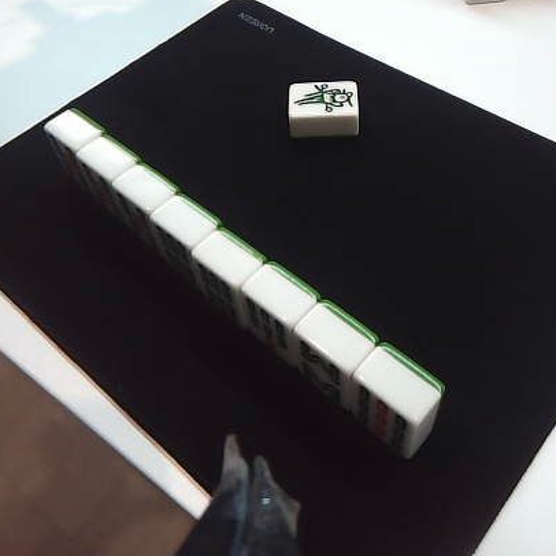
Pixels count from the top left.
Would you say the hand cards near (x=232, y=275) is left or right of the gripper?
Left.

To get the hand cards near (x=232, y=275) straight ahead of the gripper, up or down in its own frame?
Down.

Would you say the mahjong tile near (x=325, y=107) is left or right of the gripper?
Right.

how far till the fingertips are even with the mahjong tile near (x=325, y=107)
30.9 cm.

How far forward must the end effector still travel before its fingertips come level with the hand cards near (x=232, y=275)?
17.0 cm.

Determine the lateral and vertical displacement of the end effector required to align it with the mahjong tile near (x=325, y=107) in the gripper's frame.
Right by 1.4 cm / down by 5.9 cm.

